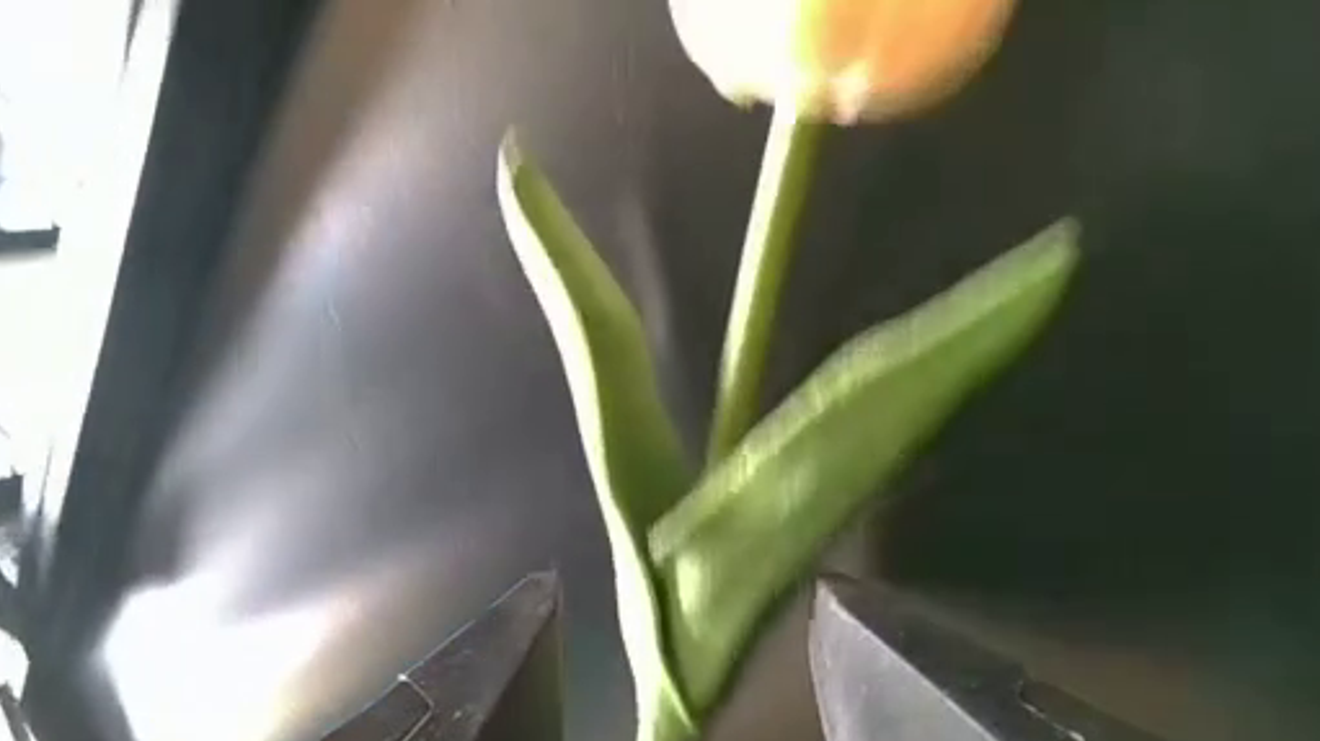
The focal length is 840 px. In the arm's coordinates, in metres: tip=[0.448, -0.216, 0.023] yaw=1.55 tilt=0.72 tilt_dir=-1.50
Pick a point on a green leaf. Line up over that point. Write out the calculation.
Green leaf: at (745, 533)
Spot straight below the gripper: (726, 593)
Error right in the image ≈ 0.002 m
Error up in the image ≈ 0.010 m
Image right, in the arm's axes = (cos(yaw), sin(yaw)) = (cos(1.55), sin(1.55)) = (0.021, 1.000)
Image up, in the arm's axes = (-sin(yaw), cos(yaw)) = (-1.000, 0.021)
Move = error right × image right + error up × image up = 0.002 × (0.021, 1.000) + 0.010 × (-1.000, 0.021) = (-0.010, 0.002) m
Target = tip + move = (0.448, -0.216) + (-0.010, 0.002) = (0.438, -0.214) m
Length of the move = √((-0.010)² + 0.002²) = 0.010 m
Lined up before moving (within 0.02 m)? 0.010 < 0.02, so yes
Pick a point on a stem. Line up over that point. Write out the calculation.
Stem: at (791, 145)
Spot straight below the gripper: (726, 593)
Error right in the image ≈ -0.001 m
Error up in the image ≈ 0.056 m
Image right, in the arm's axes = (cos(yaw), sin(yaw)) = (cos(1.55), sin(1.55)) = (0.021, 1.000)
Image up, in the arm's axes = (-sin(yaw), cos(yaw)) = (-1.000, 0.021)
Move = error right × image right + error up × image up = -0.001 × (0.021, 1.000) + 0.056 × (-1.000, 0.021) = (-0.056, 0.000) m
Target = tip + move = (0.448, -0.216) + (-0.056, 0.000) = (0.392, -0.216) m
Length of the move = √((-0.056)² + 0.000²) = 0.056 m
Lined up before moving (within 0.02 m)? 0.056 ≥ 0.02, so no
